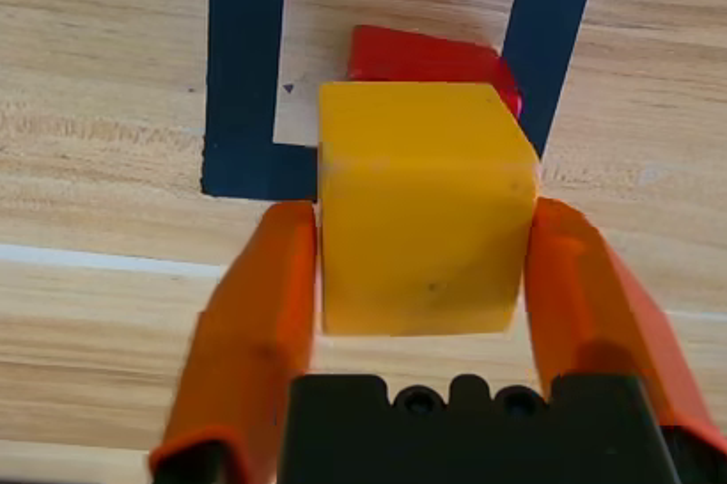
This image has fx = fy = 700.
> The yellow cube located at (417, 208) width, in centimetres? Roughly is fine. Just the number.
4
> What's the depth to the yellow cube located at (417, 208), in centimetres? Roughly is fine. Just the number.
13
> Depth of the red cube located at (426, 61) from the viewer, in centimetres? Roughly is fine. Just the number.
18
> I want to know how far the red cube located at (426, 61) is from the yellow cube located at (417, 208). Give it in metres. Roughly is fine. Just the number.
0.07
